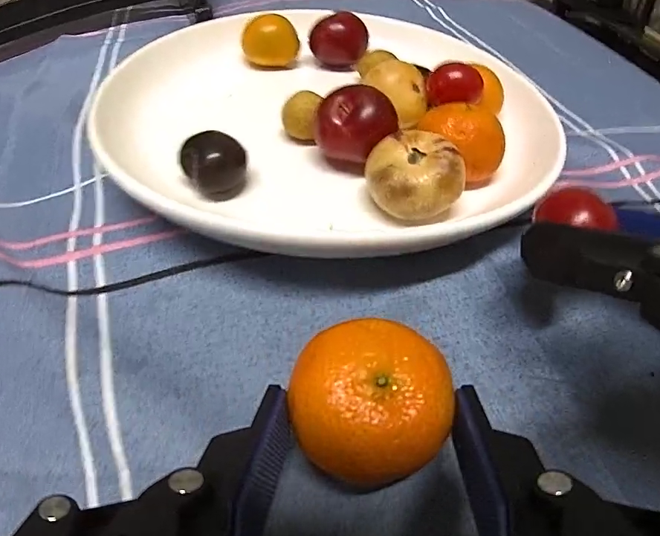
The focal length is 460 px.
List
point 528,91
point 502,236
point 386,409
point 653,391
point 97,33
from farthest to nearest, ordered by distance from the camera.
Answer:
point 97,33
point 528,91
point 502,236
point 653,391
point 386,409

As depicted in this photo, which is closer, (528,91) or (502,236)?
(502,236)

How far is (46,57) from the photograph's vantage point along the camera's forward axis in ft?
1.09

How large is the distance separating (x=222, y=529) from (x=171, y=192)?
15.2 cm

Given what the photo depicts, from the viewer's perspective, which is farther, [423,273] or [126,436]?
[423,273]

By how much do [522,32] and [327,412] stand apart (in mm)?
436

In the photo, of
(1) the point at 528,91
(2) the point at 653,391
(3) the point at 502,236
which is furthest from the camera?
(1) the point at 528,91

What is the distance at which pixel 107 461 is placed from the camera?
0.404ft

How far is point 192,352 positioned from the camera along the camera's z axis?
154 mm

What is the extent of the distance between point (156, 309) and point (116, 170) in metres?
0.06

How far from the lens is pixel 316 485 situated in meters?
0.12

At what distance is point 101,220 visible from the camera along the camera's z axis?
0.19 meters

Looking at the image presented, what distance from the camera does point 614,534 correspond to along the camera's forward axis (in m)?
0.06

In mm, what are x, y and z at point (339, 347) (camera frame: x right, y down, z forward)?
(2, 20, 112)

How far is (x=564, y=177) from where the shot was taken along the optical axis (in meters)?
0.23

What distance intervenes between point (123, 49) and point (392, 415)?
0.38m

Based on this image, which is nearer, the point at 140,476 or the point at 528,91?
the point at 140,476

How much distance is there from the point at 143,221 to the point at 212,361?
0.08m

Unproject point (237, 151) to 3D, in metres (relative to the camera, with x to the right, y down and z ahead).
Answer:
(-0.040, -0.049, 0.187)

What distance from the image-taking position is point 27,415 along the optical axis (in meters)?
0.13

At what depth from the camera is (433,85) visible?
21.9cm

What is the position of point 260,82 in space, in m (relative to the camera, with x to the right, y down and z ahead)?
(-0.047, -0.120, 0.278)

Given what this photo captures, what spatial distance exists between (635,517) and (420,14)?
439 mm
